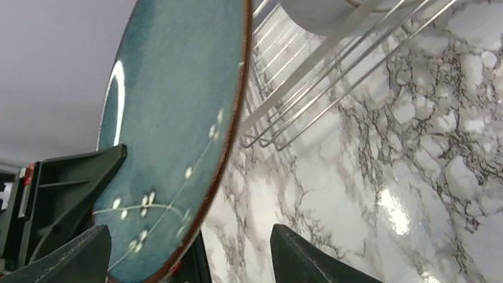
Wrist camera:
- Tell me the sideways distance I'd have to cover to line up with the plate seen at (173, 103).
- left by 1.2 cm
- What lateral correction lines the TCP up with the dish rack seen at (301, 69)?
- right by 10.2 cm
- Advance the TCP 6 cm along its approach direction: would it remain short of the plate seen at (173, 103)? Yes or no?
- yes
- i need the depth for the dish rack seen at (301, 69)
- 36.5 cm
